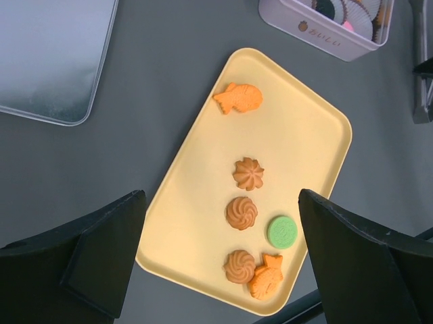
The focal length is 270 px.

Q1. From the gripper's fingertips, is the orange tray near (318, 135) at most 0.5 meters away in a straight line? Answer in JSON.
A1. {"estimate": true}

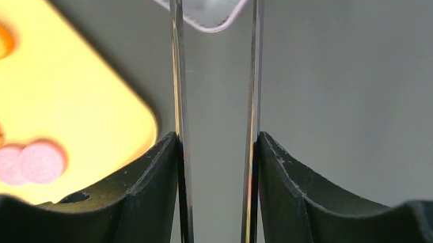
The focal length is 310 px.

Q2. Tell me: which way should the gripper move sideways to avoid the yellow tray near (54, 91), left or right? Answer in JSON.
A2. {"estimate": "right"}

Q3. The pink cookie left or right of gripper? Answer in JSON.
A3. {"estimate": "left"}

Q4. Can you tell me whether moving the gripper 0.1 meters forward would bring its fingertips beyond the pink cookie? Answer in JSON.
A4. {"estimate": true}

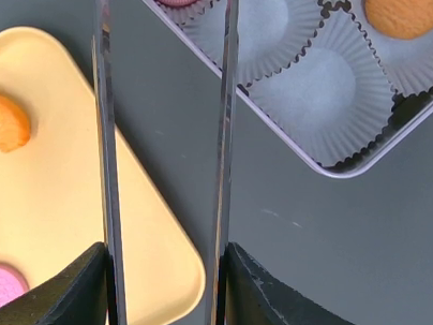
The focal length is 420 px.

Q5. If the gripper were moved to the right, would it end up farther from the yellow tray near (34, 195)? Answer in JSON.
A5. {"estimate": true}

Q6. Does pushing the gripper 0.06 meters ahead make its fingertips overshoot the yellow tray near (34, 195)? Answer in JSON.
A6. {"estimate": false}

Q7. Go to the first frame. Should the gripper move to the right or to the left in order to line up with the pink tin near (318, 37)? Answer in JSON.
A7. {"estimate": "right"}

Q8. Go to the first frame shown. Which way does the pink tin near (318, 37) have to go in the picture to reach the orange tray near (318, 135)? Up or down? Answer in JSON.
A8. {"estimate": "down"}

